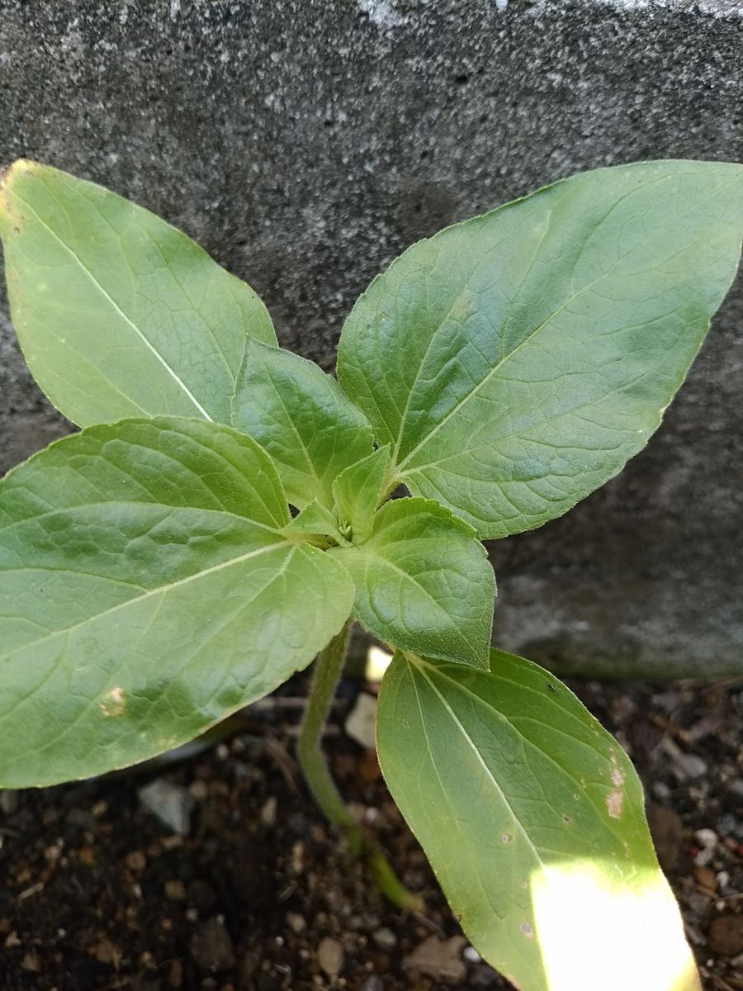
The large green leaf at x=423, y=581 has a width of four centimetres.
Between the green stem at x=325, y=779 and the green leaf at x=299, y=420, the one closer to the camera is the green leaf.
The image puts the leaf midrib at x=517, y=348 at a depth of twenty-six centimetres.
